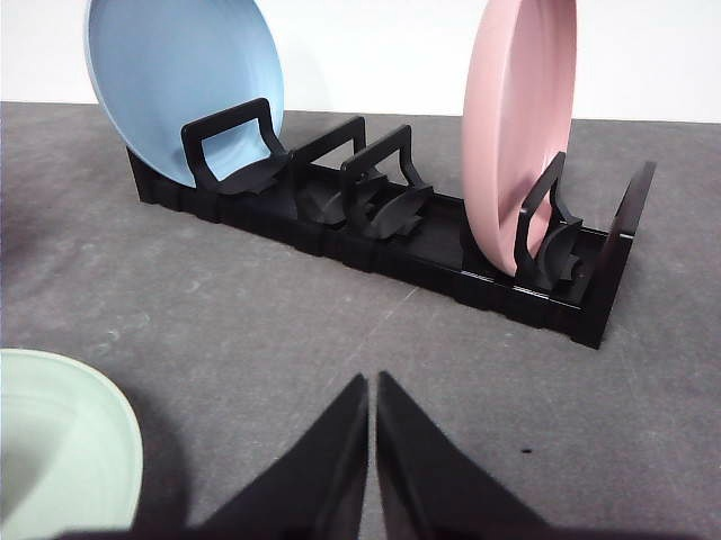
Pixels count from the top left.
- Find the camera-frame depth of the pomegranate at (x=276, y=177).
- I don't see the pomegranate anywhere in the frame.
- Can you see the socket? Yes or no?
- no
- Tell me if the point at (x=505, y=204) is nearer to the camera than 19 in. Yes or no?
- yes
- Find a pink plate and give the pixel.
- (x=517, y=118)
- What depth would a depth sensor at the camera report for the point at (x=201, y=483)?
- 9.1 in
